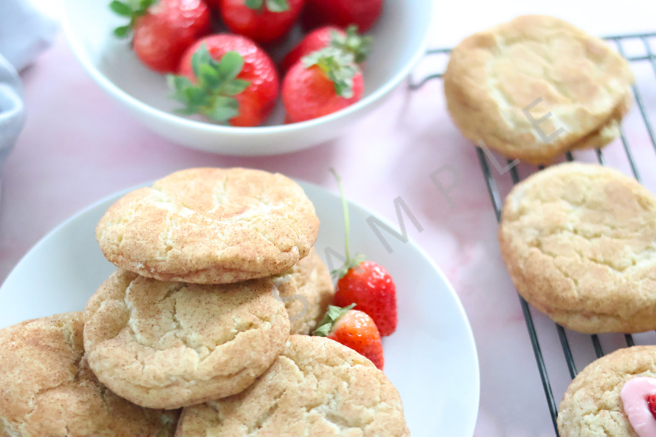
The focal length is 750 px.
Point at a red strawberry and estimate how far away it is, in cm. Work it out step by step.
Location: (367, 285)
Edge pixels: (332, 172), (387, 335)
Apparent span = √((387 − 332)² + (335 − 172)²) = 172 px
Physical span ≈ 7.2 cm
Depth = focal length × physical span ÷ apparent span = 750 × 7.2 ÷ 172 = 31.4 cm
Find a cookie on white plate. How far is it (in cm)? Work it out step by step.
Location: (210, 227)
Edge pixels: (96, 235), (318, 219)
Apparent span = √((318 − 96)² + (235 − 219)²) = 223 px
Physical span ≈ 8.1 cm
Depth = focal length × physical span ÷ apparent span = 750 × 8.1 ÷ 223 = 27.2 cm
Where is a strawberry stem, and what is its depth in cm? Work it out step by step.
Location: (347, 234)
Edge pixels: (334, 169), (346, 273)
Apparent span = √((346 − 334)² + (273 − 169)²) = 105 px
Physical span ≈ 4.5 cm
Depth = focal length × physical span ÷ apparent span = 750 × 4.5 ÷ 105 = 32.1 cm
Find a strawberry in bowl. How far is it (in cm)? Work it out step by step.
Location: (227, 81)
Edge pixels: (170, 76), (277, 91)
Apparent span = √((277 − 170)² + (91 − 76)²) = 108 px
Physical span ≈ 4.8 cm
Depth = focal length × physical span ÷ apparent span = 750 × 4.8 ÷ 108 = 33.3 cm
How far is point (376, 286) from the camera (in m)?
0.31
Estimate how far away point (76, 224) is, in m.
0.32
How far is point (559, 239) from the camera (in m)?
0.32
